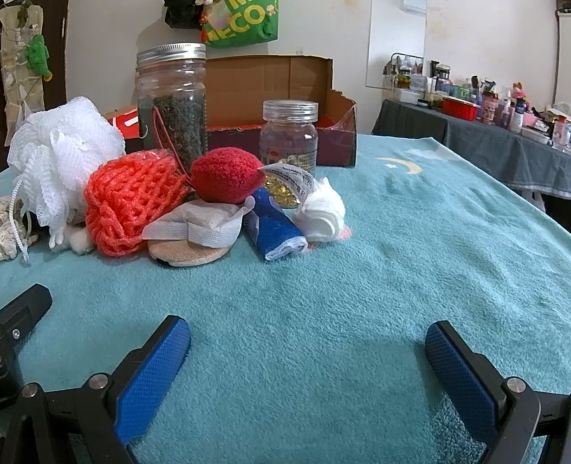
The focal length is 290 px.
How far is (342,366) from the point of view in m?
0.094

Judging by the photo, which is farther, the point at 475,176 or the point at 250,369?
the point at 475,176

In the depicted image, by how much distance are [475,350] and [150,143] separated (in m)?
0.239

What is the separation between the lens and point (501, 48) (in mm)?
1010

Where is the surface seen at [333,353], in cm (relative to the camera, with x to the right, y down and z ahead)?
(1.7, 4.6, 10.0)

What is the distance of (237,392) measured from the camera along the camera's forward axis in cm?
8.5

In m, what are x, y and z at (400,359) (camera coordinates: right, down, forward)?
(0.043, 0.049, 0.095)

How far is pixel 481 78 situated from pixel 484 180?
4.112 feet

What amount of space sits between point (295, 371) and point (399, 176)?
0.252 meters

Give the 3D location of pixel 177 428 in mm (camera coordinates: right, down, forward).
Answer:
(-36, 62, 71)

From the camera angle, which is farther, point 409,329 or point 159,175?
point 159,175

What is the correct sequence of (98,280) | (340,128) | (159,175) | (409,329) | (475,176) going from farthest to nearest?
(475,176) → (340,128) → (159,175) → (98,280) → (409,329)

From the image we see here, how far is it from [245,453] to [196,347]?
47mm

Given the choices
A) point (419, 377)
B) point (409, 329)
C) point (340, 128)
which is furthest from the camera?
point (340, 128)

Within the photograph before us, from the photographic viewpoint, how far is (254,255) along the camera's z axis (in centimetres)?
15.8

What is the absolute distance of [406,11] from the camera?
1.010 metres

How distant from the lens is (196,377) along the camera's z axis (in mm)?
90

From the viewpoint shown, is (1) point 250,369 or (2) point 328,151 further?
(2) point 328,151

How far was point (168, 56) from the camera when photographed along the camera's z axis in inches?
6.37

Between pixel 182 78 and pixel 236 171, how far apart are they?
0.314ft

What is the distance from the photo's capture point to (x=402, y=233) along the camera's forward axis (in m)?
0.180

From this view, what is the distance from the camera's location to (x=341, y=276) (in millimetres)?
142

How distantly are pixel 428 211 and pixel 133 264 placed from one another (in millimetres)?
215
